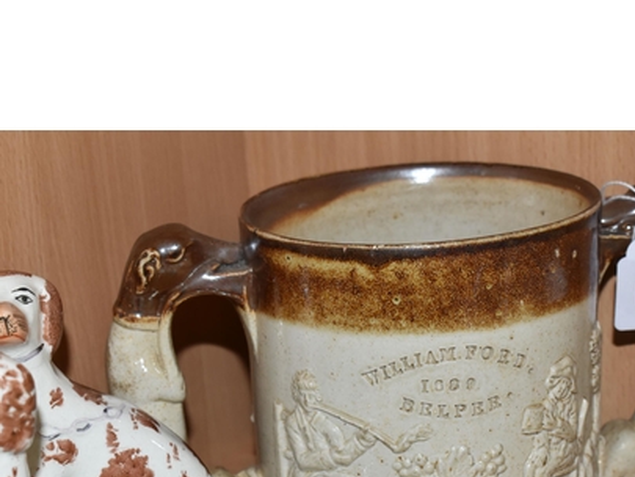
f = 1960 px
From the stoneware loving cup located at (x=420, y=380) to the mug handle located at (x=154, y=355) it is 12.3 cm.
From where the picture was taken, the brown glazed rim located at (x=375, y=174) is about 89.2 cm away.
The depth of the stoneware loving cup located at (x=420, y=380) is 77.8 cm.
